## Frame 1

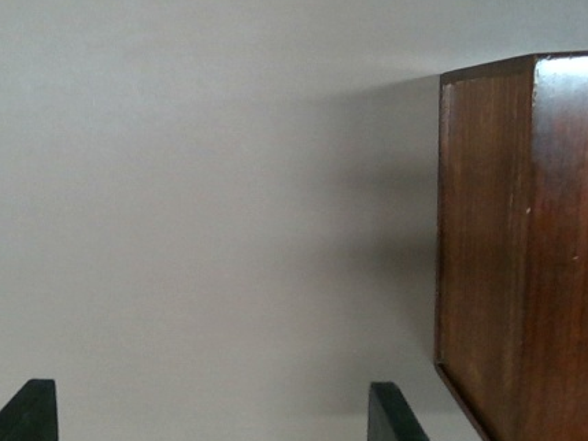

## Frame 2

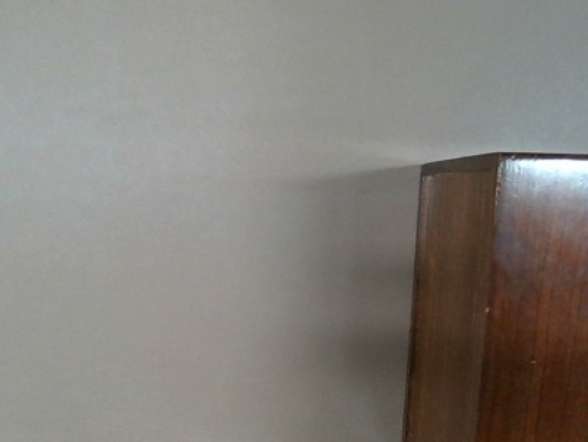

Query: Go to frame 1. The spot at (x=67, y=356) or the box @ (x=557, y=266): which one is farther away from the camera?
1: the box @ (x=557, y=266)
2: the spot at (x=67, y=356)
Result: 2
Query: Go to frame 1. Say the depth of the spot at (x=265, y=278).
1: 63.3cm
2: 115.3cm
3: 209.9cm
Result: 1
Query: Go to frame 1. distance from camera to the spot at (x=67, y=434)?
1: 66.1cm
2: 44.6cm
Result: 1
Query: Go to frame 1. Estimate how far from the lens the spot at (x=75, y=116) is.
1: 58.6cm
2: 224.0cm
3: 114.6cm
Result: 1
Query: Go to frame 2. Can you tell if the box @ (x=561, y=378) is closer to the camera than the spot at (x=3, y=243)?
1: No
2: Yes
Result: 2
